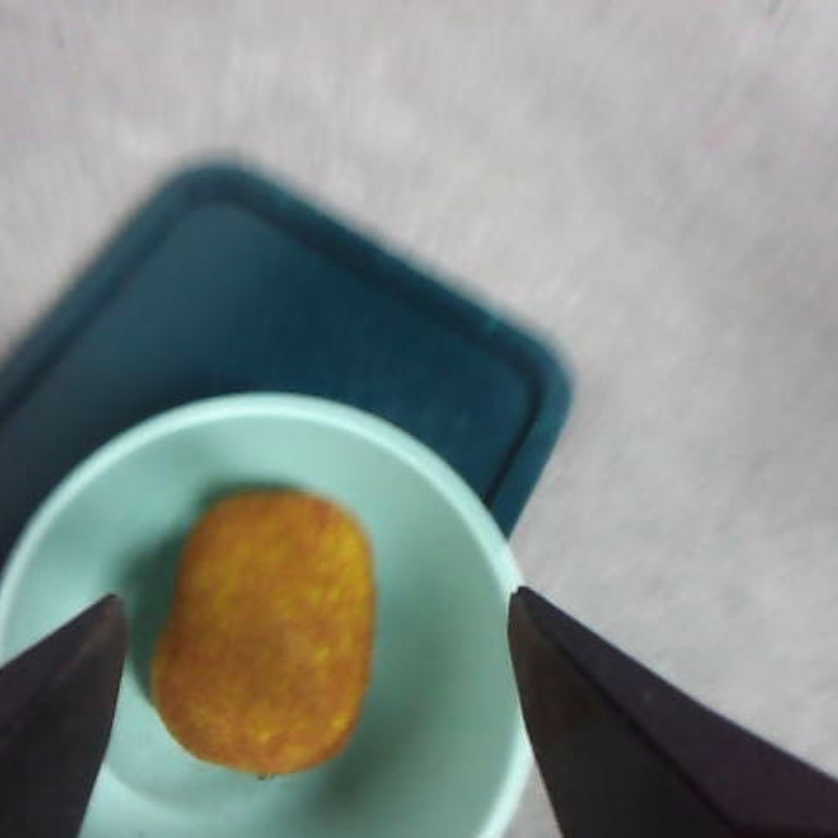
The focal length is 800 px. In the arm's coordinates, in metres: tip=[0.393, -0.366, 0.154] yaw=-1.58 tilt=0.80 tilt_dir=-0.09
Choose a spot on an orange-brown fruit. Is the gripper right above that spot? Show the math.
Orange-brown fruit: at (267, 631)
Where the gripper would land: (300, 676)
Gap right in the image: about -0.008 m
Gap up in the image: about 0.010 m
Image right, in the arm's axes = (cos(yaw), sin(yaw)) = (cos(-1.58), sin(-1.58)) = (-0.009, -1.000)
Image up, in the arm's axes = (-sin(yaw), cos(yaw)) = (1.000, -0.009)
Move = gap right * image right + gap up * image up = -0.008 * (-0.009, -1.000) + 0.010 * (1.000, -0.009) = (0.010, 0.008) m
New position = tip + move = (0.393, -0.366) + (0.010, 0.008) = (0.403, -0.358) m
Length of the move = sqrt(0.010^2 + 0.008^2) = 0.013 m
Lined up (within 0.02 m)? 0.013 < 0.02, so yes
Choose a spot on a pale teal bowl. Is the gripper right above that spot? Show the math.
Pale teal bowl: at (448, 580)
Where the gripper would land: (300, 676)
Gap right in the image: about 0.040 m
Gap up in the image: about 0.025 m
Image right, in the arm's axes = (cos(yaw), sin(yaw)) = (cos(-1.58), sin(-1.58)) = (-0.009, -1.000)
Image up, in the arm's axes = (-sin(yaw), cos(yaw)) = (1.000, -0.009)
Move = gap right * image right + gap up * image up = 0.040 * (-0.009, -1.000) + 0.025 * (1.000, -0.009) = (0.025, -0.040) m
New position = tip + move = (0.393, -0.366) + (0.025, -0.040) = (0.418, -0.406) m
Length of the move = sqrt(0.025^2 + (-0.040)^2) = 0.047 m
Lined up (within 0.02 m)? 0.047 >= 0.02, so no
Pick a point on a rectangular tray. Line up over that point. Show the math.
Rectangular tray: at (238, 297)
Where the gripper would land: (300, 676)
Gap right in the image: about -0.020 m
Gap up in the image: about 0.133 m
Image right, in the arm's axes = (cos(yaw), sin(yaw)) = (cos(-1.58), sin(-1.58)) = (-0.009, -1.000)
Image up, in the arm's axes = (-sin(yaw), cos(yaw)) = (1.000, -0.009)
Move = gap right * image right + gap up * image up = -0.020 * (-0.009, -1.000) + 0.133 * (1.000, -0.009) = (0.133, 0.019) m
New position = tip + move = (0.393, -0.366) + (0.133, 0.019) = (0.526, -0.347) m
Length of the move = sqrt(0.133^2 + 0.019^2) = 0.134 m
Lined up before moving (within 0.02 m)? 0.134 >= 0.02, so no
